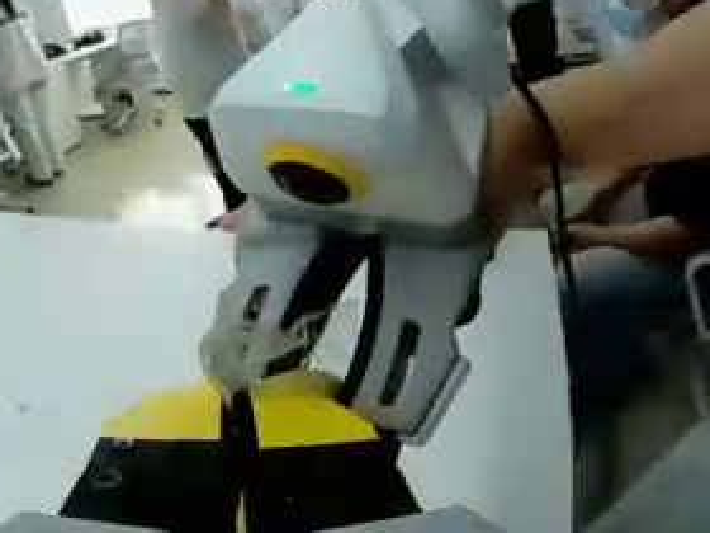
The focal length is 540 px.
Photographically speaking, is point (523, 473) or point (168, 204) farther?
point (168, 204)

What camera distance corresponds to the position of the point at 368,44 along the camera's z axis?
0.124m

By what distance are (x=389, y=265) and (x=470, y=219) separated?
30 millimetres

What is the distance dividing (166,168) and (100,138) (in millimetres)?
1354

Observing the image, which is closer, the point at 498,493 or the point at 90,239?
the point at 498,493

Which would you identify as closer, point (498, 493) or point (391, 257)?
point (391, 257)

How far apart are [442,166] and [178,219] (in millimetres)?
2810

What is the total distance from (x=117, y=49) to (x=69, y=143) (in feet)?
3.547

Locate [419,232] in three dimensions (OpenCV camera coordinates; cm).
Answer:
(2.0, -1.0, 16.5)

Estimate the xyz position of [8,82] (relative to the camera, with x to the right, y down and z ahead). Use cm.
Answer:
(-227.7, -114.1, 286.2)

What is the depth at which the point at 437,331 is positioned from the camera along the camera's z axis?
0.169 metres

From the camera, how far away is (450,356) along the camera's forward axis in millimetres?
168

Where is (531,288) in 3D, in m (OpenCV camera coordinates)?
(0.240, 0.039, 0.708)

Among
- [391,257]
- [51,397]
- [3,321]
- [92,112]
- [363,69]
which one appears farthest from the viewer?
[92,112]

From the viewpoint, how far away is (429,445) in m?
0.514

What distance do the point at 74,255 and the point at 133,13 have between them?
4856 millimetres

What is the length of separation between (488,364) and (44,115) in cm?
367.7

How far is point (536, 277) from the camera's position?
2.375 ft

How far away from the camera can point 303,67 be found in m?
0.126

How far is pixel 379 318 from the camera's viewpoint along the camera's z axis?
0.549 ft

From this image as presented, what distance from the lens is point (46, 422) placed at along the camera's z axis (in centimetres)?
54.1

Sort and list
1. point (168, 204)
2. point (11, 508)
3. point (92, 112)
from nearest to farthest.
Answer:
1. point (11, 508)
2. point (168, 204)
3. point (92, 112)

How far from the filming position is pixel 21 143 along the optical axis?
3.155 metres
